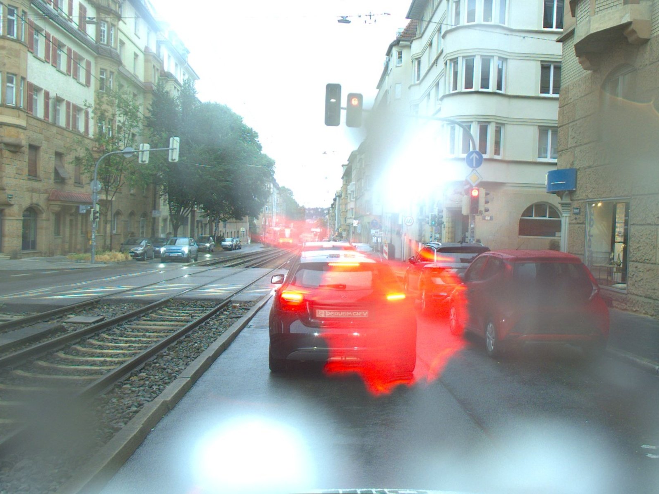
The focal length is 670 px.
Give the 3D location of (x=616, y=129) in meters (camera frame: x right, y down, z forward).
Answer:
(7.17, -2.79, 16.47)

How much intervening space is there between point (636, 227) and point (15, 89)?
102ft

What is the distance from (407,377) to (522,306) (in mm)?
2303

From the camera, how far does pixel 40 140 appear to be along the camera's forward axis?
38237 millimetres

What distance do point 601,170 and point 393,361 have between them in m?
11.1

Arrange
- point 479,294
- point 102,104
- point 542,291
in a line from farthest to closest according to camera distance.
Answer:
point 102,104 → point 479,294 → point 542,291

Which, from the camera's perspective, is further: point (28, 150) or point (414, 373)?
point (28, 150)

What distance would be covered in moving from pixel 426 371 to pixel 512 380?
1561 mm

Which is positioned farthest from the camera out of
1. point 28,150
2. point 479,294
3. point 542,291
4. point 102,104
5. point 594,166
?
point 102,104

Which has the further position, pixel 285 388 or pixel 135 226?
pixel 135 226

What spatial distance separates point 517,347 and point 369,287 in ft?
8.87

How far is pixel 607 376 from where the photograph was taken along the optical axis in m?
8.01

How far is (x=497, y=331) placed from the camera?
9.28 m

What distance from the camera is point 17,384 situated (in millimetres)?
7665

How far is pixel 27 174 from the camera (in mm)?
36729

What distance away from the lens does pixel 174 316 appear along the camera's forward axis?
580 inches

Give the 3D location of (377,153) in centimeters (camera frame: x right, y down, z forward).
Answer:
(526, -978, 7281)

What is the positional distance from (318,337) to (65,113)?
129 feet

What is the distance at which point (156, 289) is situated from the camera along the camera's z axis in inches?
751

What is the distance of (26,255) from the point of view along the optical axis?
37.2 m

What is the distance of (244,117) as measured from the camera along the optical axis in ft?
260

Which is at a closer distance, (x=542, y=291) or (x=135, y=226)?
(x=542, y=291)

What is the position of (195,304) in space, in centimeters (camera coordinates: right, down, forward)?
(-332, 135, 1657)
